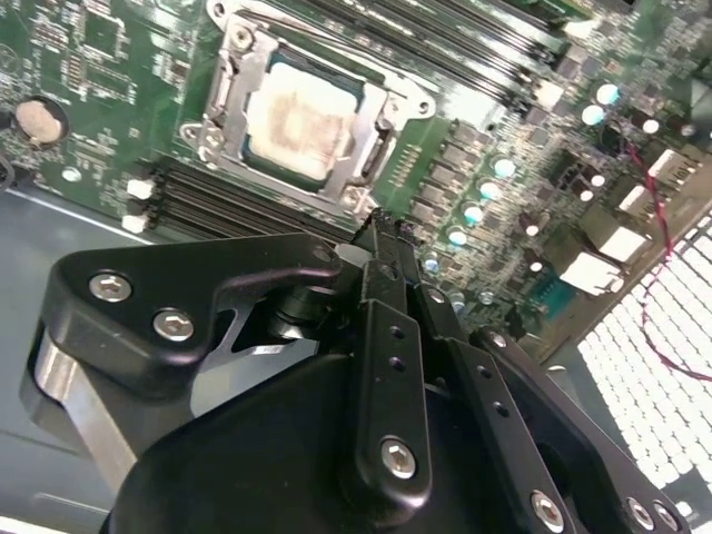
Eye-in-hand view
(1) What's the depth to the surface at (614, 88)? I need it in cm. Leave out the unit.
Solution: 17.8
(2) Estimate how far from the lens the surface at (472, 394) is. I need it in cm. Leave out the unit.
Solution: 8.4
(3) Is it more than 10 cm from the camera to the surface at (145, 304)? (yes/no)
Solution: no
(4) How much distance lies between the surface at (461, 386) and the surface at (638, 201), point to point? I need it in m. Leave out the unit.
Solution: 0.161
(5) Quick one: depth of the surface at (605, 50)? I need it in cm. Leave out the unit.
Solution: 17.9
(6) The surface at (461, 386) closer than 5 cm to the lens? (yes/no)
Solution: no
